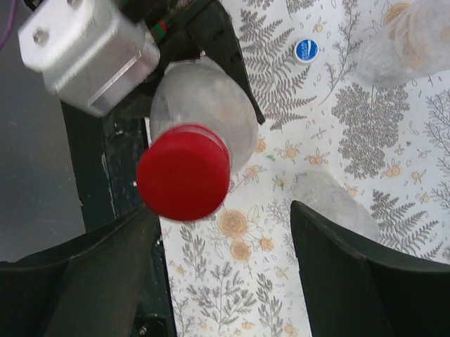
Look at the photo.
Q: Suppose the blue bottle cap near (306, 47) gets packed so it sits right over the red cap near (183, 170). In the photo, does the blue bottle cap near (306, 47) move left or right?
A: Left
Q: Taking the blue bottle cap near (306, 47) as zero, is the gripper's sideways error toward the camera's right or left?
A: Left
Q: Making a collage where they overlap and the real depth order is kept, which of the red cap near (183, 170) or the blue bottle cap near (306, 47) goes behind?
A: The blue bottle cap
